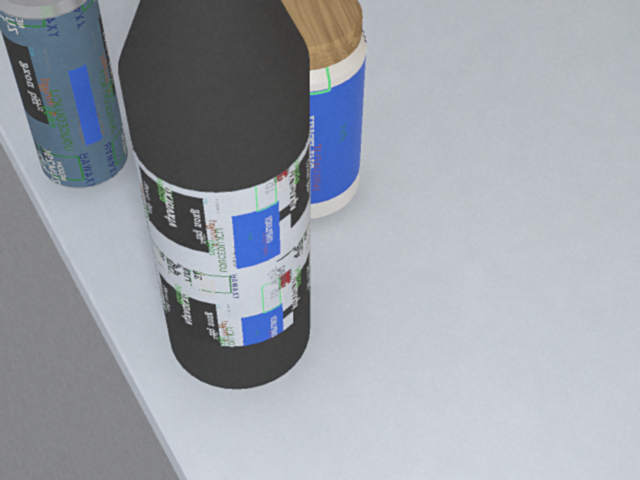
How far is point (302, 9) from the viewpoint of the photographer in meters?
0.51

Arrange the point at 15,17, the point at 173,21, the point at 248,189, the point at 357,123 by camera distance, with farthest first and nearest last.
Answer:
the point at 357,123 → the point at 15,17 → the point at 248,189 → the point at 173,21

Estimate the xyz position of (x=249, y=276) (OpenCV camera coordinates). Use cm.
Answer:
(-3.1, 1.6, 44.5)

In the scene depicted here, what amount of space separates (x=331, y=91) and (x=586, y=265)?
0.18m

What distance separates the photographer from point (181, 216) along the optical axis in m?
0.42

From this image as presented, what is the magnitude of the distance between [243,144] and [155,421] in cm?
18.8

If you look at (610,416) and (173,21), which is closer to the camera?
(173,21)

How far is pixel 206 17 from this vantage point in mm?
353

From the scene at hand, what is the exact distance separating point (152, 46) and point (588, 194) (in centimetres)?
33.0

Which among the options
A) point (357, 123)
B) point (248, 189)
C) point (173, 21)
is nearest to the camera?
point (173, 21)

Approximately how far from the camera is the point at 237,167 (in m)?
0.39

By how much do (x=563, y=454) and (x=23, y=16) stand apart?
0.35 m

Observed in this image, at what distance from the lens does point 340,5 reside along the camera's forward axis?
1.679 feet

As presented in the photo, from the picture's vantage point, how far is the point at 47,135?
1.861 ft

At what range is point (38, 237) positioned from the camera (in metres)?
1.64

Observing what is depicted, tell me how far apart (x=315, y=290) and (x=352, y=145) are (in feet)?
0.27

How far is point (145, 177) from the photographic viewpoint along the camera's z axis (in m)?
0.41

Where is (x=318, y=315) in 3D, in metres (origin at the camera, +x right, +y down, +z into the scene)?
(-0.001, 0.041, 0.545)

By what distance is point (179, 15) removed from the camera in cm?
35.5

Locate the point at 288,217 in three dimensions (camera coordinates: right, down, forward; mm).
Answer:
(-14, -10, 431)

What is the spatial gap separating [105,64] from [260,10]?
8.38 inches

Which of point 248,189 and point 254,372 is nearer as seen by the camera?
point 248,189

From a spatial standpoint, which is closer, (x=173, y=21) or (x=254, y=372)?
(x=173, y=21)
